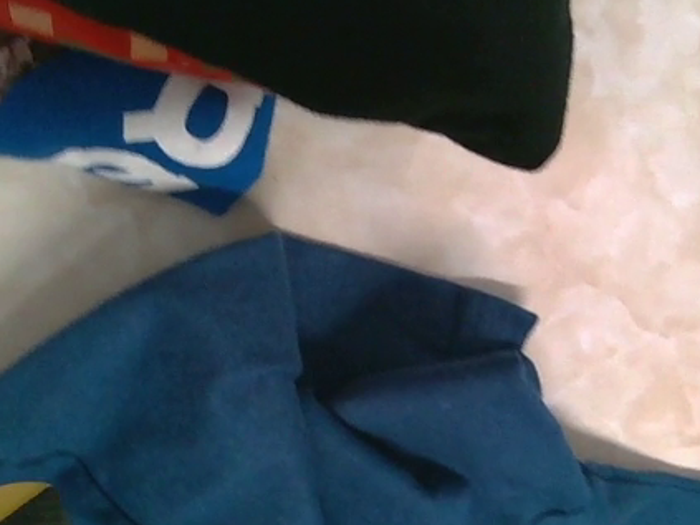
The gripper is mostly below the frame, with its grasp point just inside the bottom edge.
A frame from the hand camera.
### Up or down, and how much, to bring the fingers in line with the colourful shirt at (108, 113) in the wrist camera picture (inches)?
Up by 1.7 in

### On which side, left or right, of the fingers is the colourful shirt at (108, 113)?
Left

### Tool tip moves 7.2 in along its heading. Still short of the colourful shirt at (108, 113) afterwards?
Nope

